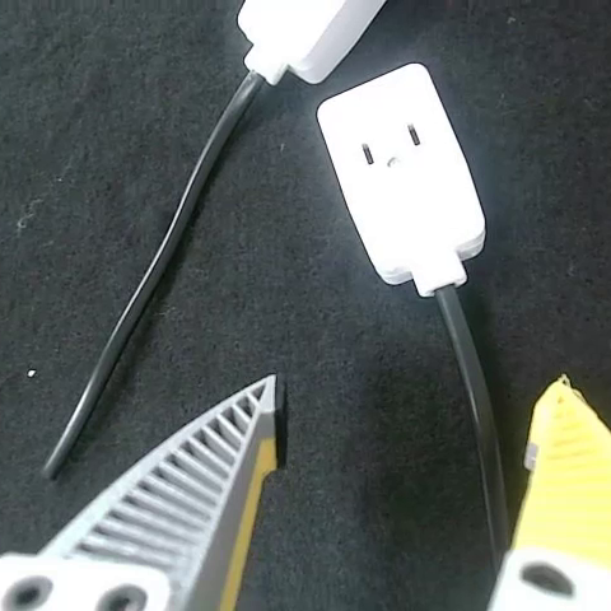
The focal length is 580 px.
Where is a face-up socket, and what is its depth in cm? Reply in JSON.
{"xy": [402, 172], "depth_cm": 14.3}
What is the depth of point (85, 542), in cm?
8.1
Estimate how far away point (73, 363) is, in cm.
17.7
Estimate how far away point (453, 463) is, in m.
0.14
